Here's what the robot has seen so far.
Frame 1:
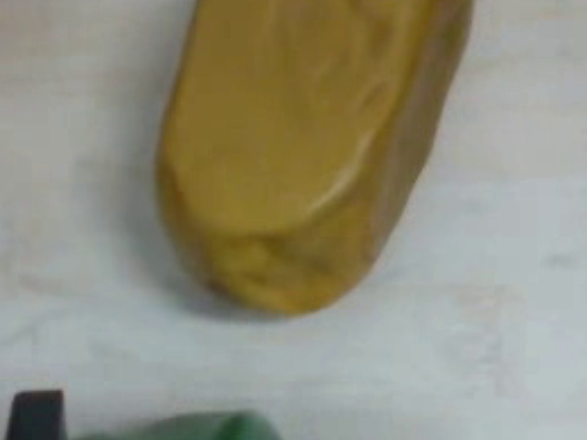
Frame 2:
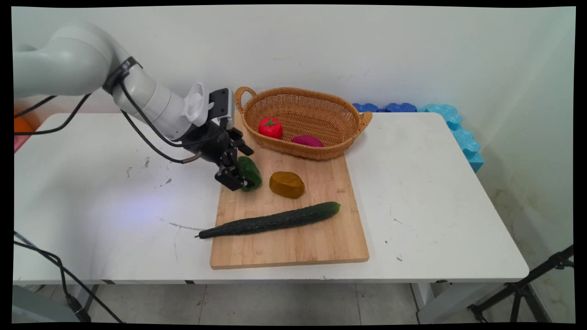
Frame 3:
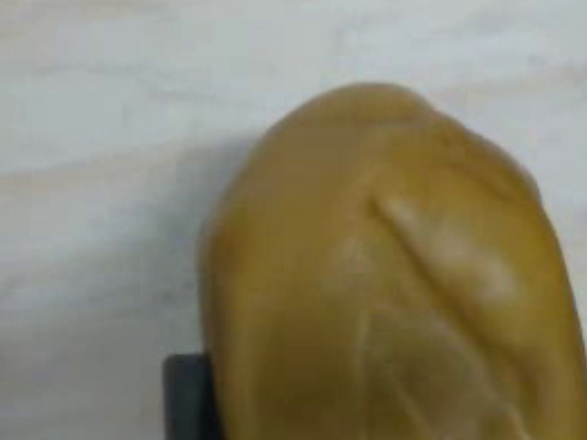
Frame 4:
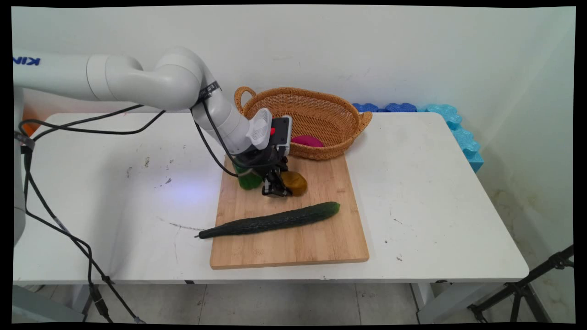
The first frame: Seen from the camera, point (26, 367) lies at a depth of 0.309 m.
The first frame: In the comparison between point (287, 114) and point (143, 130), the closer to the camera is point (287, 114).
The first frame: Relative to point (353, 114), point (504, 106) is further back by 0.056 m.
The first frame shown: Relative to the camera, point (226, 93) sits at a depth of 0.270 m.
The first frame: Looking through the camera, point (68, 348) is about 0.310 m away.
